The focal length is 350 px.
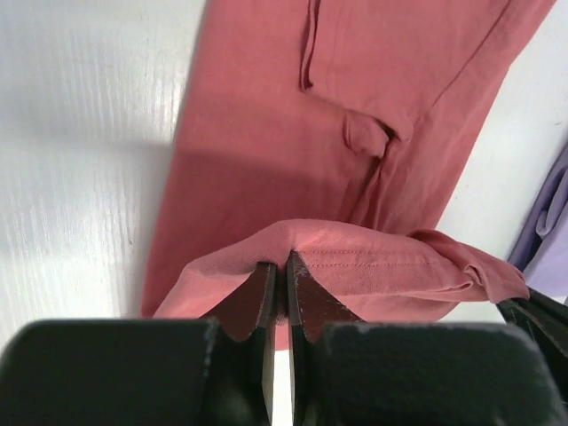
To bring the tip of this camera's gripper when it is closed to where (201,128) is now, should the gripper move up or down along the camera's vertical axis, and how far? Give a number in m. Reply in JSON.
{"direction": "up", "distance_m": 0.071}

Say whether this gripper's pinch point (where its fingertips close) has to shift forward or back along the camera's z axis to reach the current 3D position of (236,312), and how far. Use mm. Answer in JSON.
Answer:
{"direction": "back", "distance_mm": 67}

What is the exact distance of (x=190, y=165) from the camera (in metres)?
0.21

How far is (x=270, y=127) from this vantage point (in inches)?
8.88

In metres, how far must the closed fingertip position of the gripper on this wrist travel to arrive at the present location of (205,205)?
0.09

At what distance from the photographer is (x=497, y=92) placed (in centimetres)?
29.7

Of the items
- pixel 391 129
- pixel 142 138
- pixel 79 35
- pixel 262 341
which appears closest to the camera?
pixel 262 341

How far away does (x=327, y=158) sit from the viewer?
25.4 cm

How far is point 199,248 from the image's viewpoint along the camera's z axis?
0.23 metres

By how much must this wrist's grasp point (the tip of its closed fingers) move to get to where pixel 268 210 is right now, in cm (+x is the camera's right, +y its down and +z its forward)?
(-0.9, -2.4, 9.5)

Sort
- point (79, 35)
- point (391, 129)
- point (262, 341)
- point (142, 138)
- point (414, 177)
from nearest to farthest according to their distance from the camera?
point (262, 341)
point (79, 35)
point (142, 138)
point (391, 129)
point (414, 177)

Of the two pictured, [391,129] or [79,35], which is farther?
[391,129]

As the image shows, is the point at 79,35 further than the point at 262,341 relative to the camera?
Yes

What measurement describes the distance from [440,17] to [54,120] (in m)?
0.26

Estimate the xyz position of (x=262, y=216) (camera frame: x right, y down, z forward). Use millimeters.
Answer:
(-15, -3, 244)

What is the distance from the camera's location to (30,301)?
0.20m

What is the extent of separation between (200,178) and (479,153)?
0.28m

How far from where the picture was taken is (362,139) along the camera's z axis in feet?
0.83

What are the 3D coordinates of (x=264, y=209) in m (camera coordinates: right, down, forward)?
(-0.014, -0.008, 0.243)

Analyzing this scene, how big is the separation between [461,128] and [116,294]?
297 millimetres

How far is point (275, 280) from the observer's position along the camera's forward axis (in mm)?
114

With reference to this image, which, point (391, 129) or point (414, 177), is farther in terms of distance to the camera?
point (414, 177)

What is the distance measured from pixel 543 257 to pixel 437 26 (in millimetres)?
327

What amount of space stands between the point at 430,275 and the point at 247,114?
14.4cm

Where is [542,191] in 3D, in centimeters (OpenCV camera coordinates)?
(31.5, -3.6, 42.0)

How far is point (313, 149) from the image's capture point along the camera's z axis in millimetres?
246

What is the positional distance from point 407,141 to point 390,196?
4.6 cm
